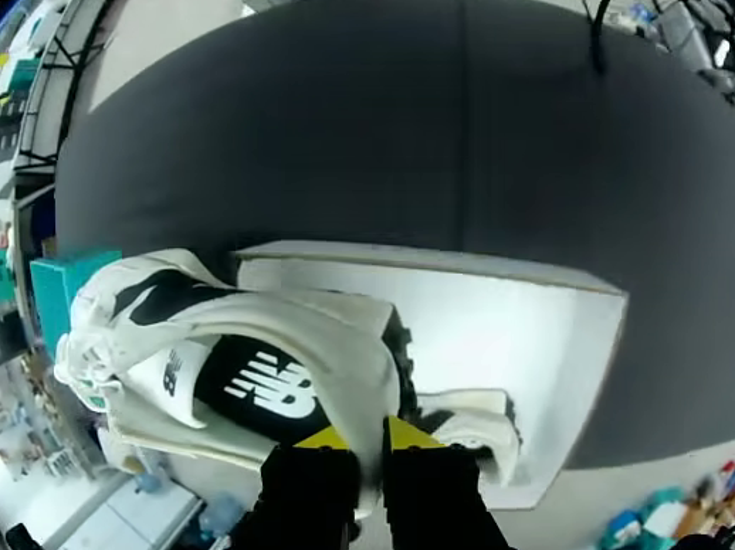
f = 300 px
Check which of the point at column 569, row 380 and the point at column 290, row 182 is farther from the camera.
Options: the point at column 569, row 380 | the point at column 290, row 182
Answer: the point at column 290, row 182
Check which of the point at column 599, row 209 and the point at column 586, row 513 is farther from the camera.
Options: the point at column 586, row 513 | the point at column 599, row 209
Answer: the point at column 586, row 513
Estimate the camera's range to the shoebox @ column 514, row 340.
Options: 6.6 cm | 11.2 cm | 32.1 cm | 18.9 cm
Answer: 32.1 cm
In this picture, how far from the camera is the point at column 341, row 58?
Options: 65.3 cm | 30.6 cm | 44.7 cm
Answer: 30.6 cm
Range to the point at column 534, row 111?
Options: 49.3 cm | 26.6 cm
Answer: 26.6 cm
